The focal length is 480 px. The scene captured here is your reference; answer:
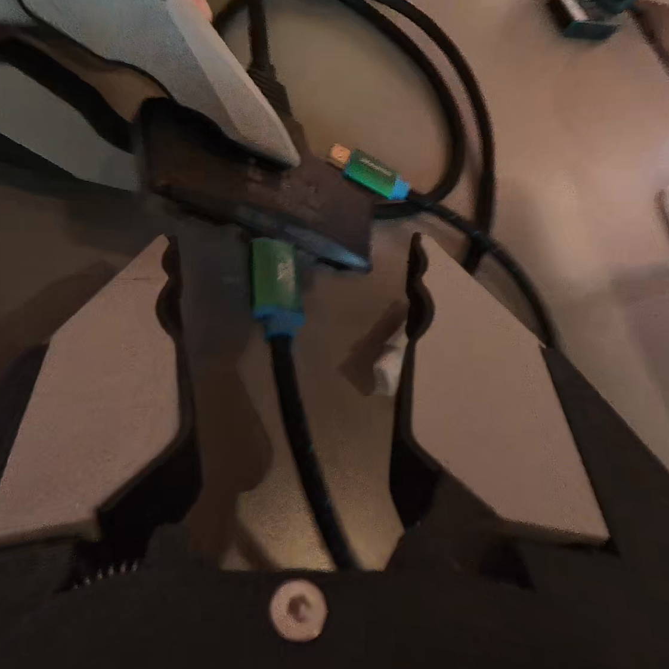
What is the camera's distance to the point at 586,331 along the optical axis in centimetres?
27.8

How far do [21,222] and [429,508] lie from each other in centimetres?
16.9

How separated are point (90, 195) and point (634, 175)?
1.202ft

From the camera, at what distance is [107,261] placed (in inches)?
6.82

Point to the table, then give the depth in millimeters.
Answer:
(591, 191), 326 millimeters

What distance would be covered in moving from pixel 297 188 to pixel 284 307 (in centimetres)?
5.1

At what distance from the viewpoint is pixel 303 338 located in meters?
0.200

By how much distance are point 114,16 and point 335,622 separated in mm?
147

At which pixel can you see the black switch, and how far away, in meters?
[260, 188], 0.150 meters

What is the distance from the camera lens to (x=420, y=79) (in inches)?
11.38

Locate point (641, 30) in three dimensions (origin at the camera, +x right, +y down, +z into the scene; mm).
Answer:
(294, -295, 456)

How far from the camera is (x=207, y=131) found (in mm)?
145

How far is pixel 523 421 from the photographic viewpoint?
8.1 cm

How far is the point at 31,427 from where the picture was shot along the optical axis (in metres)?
0.072

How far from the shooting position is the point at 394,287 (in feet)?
0.751

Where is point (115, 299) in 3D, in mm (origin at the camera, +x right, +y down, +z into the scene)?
(-47, -8, 99)
